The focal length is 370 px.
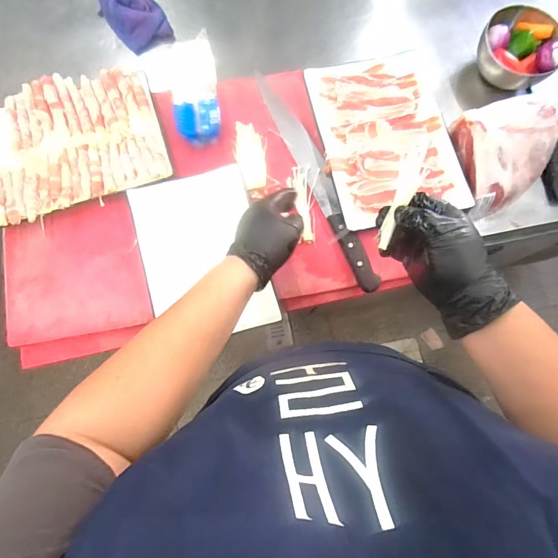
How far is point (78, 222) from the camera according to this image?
55.8 cm

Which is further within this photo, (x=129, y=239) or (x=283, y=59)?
(x=283, y=59)

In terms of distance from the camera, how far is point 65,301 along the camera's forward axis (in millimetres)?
537

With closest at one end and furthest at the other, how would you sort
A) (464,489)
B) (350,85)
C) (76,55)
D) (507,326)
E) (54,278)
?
1. (464,489)
2. (507,326)
3. (54,278)
4. (350,85)
5. (76,55)

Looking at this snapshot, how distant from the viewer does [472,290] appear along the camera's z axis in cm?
35.0

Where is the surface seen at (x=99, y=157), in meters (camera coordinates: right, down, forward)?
(-0.283, -0.190, 0.571)

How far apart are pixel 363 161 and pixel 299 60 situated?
294mm

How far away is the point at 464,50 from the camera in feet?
2.384

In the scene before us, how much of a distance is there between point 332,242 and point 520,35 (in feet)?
1.693

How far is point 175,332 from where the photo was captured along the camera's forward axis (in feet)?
1.146

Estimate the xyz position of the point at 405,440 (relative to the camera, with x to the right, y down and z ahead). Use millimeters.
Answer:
(90, 115, 265)

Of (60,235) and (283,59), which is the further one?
(283,59)

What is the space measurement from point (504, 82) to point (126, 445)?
2.718ft

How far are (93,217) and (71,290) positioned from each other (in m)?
0.115

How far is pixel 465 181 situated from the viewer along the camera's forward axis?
574 millimetres

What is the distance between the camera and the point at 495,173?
578 millimetres

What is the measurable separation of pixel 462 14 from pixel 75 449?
3.199ft

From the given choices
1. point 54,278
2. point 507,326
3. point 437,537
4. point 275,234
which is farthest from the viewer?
point 54,278

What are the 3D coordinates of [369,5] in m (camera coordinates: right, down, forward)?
(0.186, -0.564, 0.764)

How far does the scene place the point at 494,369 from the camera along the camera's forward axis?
342mm

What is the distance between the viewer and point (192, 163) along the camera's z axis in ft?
1.943

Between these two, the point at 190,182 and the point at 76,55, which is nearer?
the point at 190,182

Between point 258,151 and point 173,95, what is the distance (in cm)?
16.1
